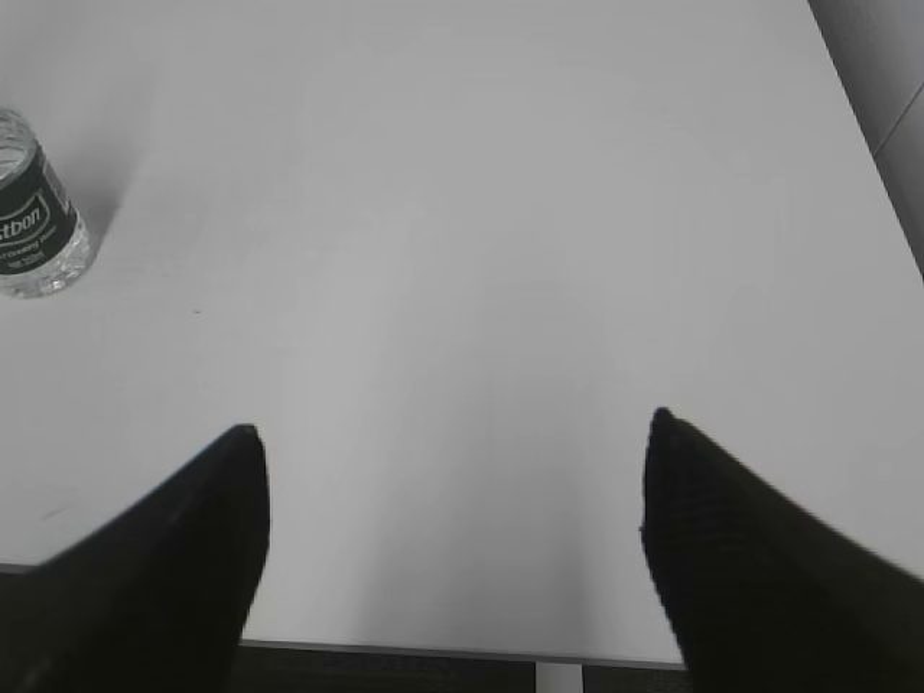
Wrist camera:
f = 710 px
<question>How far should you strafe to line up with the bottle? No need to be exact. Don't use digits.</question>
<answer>Left by twenty centimetres.</answer>
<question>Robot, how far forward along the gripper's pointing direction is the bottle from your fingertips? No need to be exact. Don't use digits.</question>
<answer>Twenty-five centimetres.</answer>
